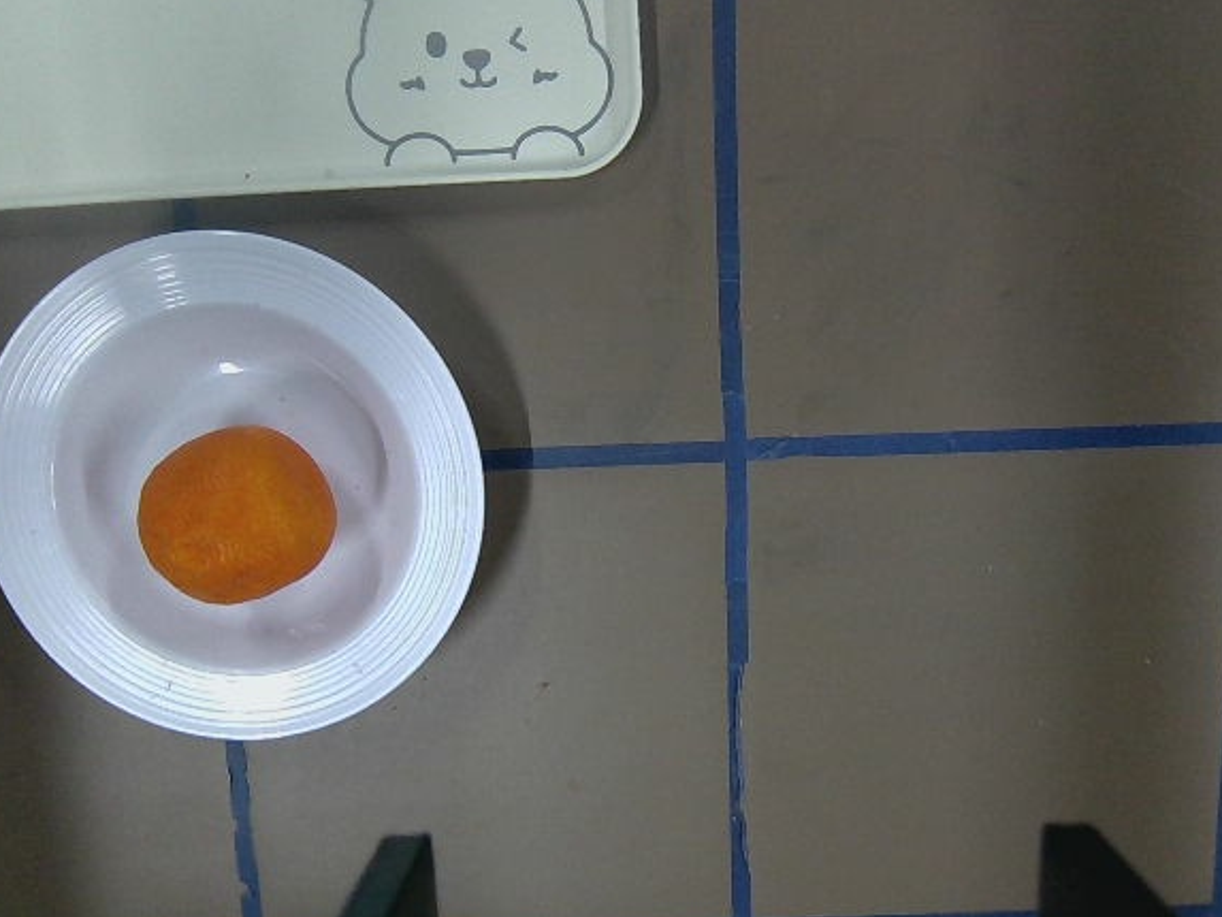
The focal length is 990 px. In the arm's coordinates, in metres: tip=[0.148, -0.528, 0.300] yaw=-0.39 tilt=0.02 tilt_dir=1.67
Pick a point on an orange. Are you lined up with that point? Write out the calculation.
Orange: pixel (237, 504)
Where the gripper would land: (691, 555)
Offset right in the picture ≈ -0.180 m
Offset up in the picture ≈ 0.034 m
Picture right, in the arm's axes = (cos(yaw), sin(yaw)) = (cos(-0.39), sin(-0.39)) = (0.925, -0.380)
Picture up, in the arm's axes = (-sin(yaw), cos(yaw)) = (0.380, 0.925)
Move = offset right × picture right + offset up × picture up = -0.180 × (0.925, -0.380) + 0.034 × (0.380, 0.925) = (-0.154, 0.100) m
Goal = tip + move = (0.148, -0.528) + (-0.154, 0.100) = (-0.006, -0.428) m
Length of the move = √((-0.154)² + 0.100²) = 0.184 m
Lined up (within 0.02 m)? 0.184 ≥ 0.02, so no
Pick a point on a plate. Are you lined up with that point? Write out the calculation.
Plate: pixel (180, 338)
Where the gripper would land: (691, 555)
Offset right in the picture ≈ -0.221 m
Offset up in the picture ≈ 0.104 m
Picture right, in the arm's axes = (cos(yaw), sin(yaw)) = (cos(-0.39), sin(-0.39)) = (0.925, -0.380)
Picture up, in the arm's axes = (-sin(yaw), cos(yaw)) = (0.380, 0.925)
Move = offset right × picture right + offset up × picture up = -0.221 × (0.925, -0.380) + 0.104 × (0.380, 0.925) = (-0.165, 0.180) m
Goal = tip + move = (0.148, -0.528) + (-0.165, 0.180) = (-0.017, -0.348) m
Length of the move = √((-0.165)² + 0.180²) = 0.244 m
Lined up (within 0.02 m)? 0.244 ≥ 0.02, so no
